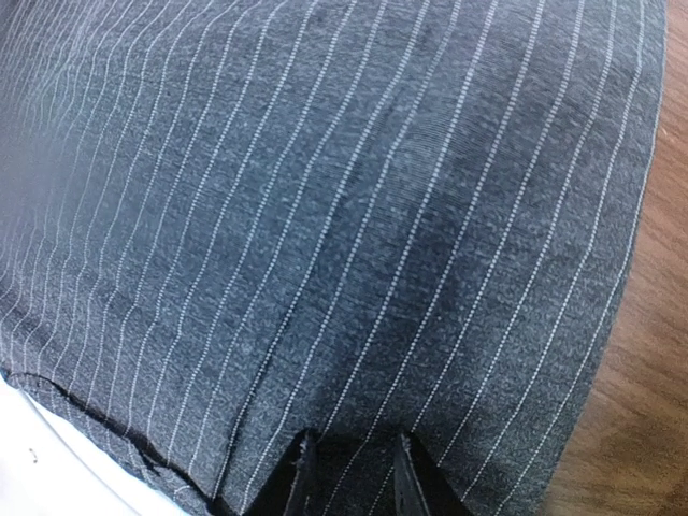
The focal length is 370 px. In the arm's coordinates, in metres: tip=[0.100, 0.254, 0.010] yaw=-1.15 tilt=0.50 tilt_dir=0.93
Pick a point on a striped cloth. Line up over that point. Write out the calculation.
Striped cloth: at (345, 219)
Going straight down, the gripper lands at: (355, 451)
Gap right in the image ≈ -0.001 m
Gap up in the image ≈ 0.064 m
Image right, in the arm's axes = (cos(yaw), sin(yaw)) = (cos(-1.15), sin(-1.15)) = (0.408, -0.913)
Image up, in the arm's axes = (-sin(yaw), cos(yaw)) = (0.913, 0.408)
Move = gap right × image right + gap up × image up = -0.001 × (0.408, -0.913) + 0.064 × (0.913, 0.408) = (0.058, 0.027) m
Goal = tip + move = (0.100, 0.254) + (0.058, 0.027) = (0.158, 0.281) m
Length of the move = √(0.058² + 0.027²) = 0.064 m
Lined up already (within 0.02 m)? 0.064 ≥ 0.02, so no
